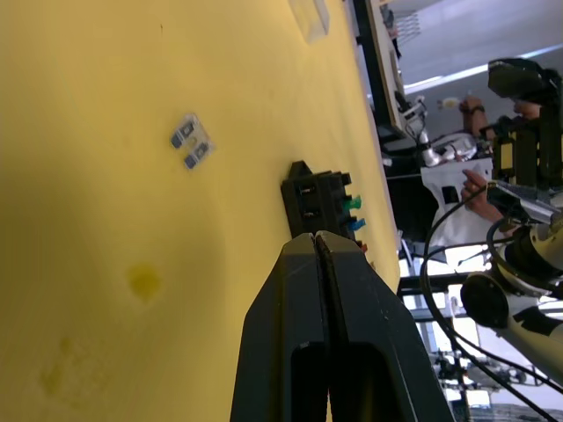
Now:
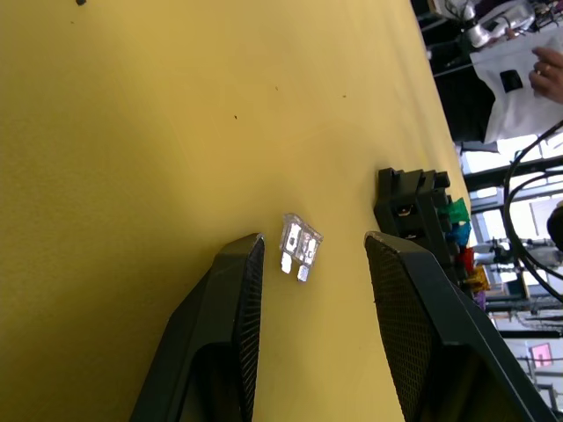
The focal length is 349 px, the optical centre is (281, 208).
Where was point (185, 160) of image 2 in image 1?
[123, 38]
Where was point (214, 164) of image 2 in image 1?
[144, 56]
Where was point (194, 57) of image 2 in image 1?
out of view
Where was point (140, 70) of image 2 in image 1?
out of view
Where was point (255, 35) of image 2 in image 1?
[205, 15]
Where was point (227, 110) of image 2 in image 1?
[167, 36]
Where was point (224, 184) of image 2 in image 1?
[149, 72]
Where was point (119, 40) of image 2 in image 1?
out of view
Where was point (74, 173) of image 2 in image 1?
out of view
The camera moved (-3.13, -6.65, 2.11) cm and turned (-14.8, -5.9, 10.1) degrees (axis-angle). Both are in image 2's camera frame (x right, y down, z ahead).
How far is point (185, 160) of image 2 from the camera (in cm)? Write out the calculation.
In image 1: (123, 38)
Lens distortion: small
Without the rotation = (123, 38) rotated by (14.8, 5.9, -10.1) degrees = (104, -46)
Disparity in y = -46 - 160 = -206 px
Pixels from centre = -46 - 208 = -254 px
Depth = (focal length * move down - pixels from centre * move ahead) / disparity = (349 * (-6.65) - (-254) * 2.11) / (-206) = (-2320.85 - (-535.94)) / (-206) = -1784.91 / (-206) = 8.7 cm
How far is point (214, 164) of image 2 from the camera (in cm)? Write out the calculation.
In image 1: (144, 56)
Lens distortion: small
Without the rotation = (144, 56) rotated by (14.8, 5.9, -10.1) degrees = (132, -29)
Disparity in y = -29 - 164 = -193 px
Pixels from centre = -29 - 208 = -237 px
Depth = (focal length * move down - pixels from centre * move ahead) / disparity = (349 * (-6.65) - (-237) * 2.11) / (-193) = (-2320.85 - (-500.07)) / (-193) = -1820.78 / (-193) = 9.4 cm
